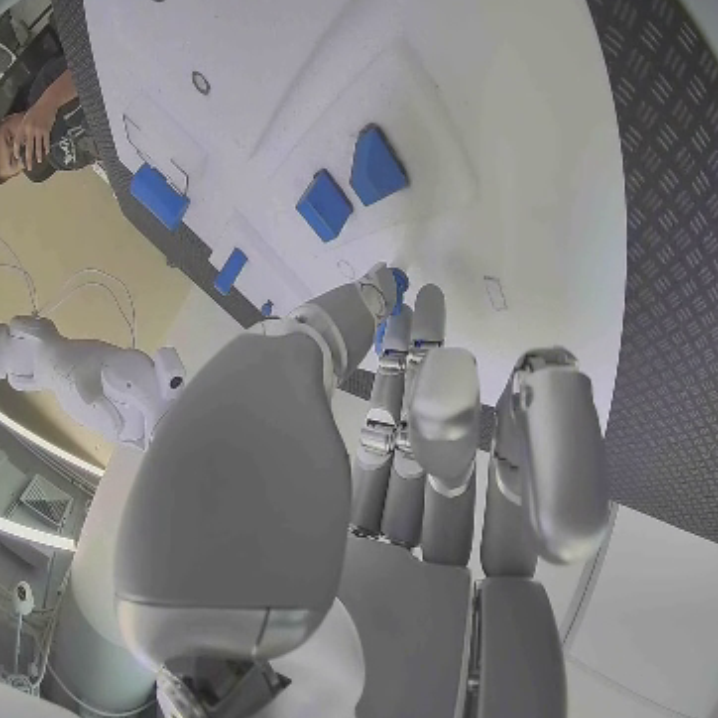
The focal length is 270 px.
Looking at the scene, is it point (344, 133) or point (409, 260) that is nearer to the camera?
point (344, 133)

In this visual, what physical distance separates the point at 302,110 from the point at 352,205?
44mm

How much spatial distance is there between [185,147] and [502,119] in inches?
7.76

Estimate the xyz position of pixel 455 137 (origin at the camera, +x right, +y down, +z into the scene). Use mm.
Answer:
(36, -64, 83)

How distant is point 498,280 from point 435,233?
37 millimetres

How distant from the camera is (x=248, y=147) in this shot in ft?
0.423

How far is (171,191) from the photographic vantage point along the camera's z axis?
212 millimetres

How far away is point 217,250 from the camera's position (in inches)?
11.07

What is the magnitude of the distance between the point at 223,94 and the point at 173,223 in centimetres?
17.5

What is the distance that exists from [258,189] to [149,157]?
0.372 ft

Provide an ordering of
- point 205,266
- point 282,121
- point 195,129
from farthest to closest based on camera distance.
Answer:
point 205,266 > point 195,129 > point 282,121

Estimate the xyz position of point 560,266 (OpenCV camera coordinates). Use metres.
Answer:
(0.087, -0.032, 0.097)

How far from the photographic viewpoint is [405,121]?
84 mm

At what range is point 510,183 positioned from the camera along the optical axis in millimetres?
86

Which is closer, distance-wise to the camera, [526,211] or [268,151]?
[526,211]

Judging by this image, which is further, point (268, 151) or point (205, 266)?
point (205, 266)

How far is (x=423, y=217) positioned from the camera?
0.113 meters

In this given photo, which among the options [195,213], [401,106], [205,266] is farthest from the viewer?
[205,266]

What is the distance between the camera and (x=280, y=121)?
0.111 metres

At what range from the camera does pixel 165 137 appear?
139mm

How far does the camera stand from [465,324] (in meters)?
0.165

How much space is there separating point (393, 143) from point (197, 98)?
118 mm

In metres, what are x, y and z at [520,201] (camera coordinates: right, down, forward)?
(0.063, -0.049, 0.089)
